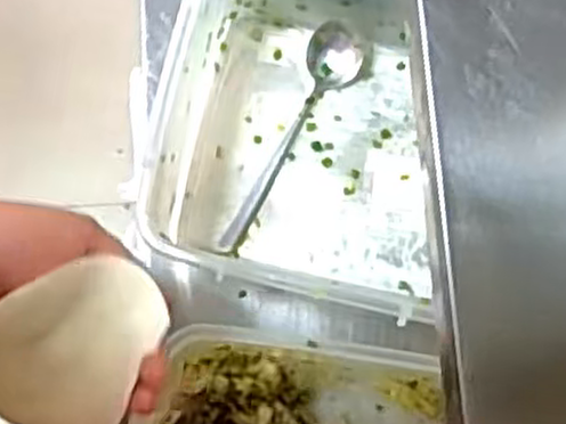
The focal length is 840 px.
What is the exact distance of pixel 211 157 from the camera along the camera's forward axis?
0.650 metres

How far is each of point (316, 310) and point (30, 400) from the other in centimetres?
25.6

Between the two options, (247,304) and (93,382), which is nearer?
(93,382)

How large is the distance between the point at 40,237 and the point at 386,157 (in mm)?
313

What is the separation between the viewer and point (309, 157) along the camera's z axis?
642 millimetres

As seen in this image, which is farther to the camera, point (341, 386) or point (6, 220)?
point (341, 386)

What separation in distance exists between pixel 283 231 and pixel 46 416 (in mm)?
254

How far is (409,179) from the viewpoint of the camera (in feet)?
2.102

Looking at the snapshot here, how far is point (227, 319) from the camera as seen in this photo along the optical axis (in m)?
0.629

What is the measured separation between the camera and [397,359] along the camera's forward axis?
0.514 meters

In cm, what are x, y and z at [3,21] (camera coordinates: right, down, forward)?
(-50.8, -34.7, 150.5)

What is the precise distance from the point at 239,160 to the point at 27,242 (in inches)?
10.42

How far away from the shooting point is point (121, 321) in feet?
1.406

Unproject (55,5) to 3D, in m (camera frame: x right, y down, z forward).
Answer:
(-0.418, -0.379, 1.513)

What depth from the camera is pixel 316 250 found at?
0.633m

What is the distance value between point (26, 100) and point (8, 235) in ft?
3.747

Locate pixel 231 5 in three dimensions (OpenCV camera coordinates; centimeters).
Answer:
(-4.1, -16.2, 64.5)

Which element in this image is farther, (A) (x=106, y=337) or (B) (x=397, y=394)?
(B) (x=397, y=394)

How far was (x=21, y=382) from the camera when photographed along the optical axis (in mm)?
416

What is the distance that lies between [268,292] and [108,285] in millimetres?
224

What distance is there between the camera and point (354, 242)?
2.084 ft
